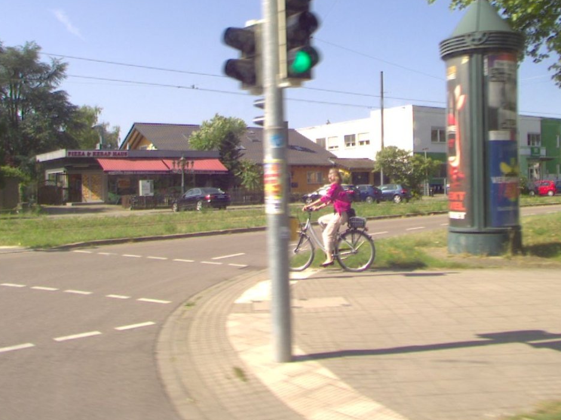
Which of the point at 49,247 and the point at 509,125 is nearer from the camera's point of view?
the point at 509,125

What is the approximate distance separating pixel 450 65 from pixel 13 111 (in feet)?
219

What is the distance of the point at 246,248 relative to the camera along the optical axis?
565 inches

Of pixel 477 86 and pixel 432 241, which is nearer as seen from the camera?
pixel 477 86

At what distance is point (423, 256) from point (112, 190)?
4033 centimetres

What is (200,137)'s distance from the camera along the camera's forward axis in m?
48.9

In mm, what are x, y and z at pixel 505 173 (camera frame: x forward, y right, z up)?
(11662, 4539, 712)

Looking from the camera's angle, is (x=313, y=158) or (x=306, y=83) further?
(x=313, y=158)

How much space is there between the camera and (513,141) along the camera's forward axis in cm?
1178

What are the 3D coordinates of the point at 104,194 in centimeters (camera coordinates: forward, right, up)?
(4438, -1313, 118)

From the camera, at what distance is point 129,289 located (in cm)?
914

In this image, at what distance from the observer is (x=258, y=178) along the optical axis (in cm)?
4663

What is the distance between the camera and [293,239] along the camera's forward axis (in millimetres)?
5127

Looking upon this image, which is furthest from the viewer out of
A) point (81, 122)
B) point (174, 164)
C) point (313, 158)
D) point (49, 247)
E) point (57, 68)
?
point (81, 122)

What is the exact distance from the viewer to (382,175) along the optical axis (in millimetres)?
52668

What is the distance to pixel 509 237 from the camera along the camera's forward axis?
1163 centimetres

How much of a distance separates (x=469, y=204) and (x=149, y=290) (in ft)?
21.7

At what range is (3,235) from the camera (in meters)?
18.1

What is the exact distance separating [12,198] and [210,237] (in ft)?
101

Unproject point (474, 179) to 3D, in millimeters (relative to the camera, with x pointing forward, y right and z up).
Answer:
(11798, 3936, 600)

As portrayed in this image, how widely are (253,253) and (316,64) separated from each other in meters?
9.12

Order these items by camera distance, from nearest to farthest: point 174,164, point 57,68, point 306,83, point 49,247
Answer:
point 306,83
point 49,247
point 174,164
point 57,68

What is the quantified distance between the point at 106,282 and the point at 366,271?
174 inches
